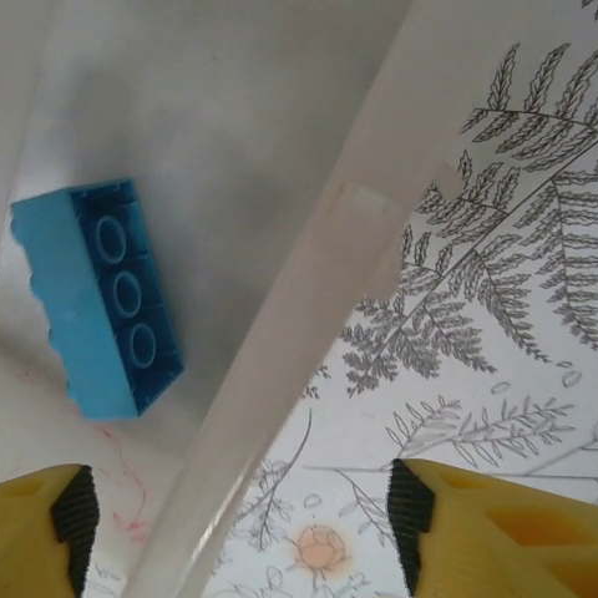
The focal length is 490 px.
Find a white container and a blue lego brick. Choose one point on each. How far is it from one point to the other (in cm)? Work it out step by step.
White container: pixel (223, 105), depth ≈ 13.3 cm
Blue lego brick: pixel (81, 236), depth ≈ 12.4 cm
Difference across the image ≈ 5.2 cm
Depth difference = 13.3 - 12.4 = 0.9 cm
Straight-line distance = √(difference across the image² + depth difference²) = √(5.2² + 0.9²) = 5.3 cm
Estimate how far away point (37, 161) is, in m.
0.16
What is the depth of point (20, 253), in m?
0.17
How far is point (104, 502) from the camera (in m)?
0.15
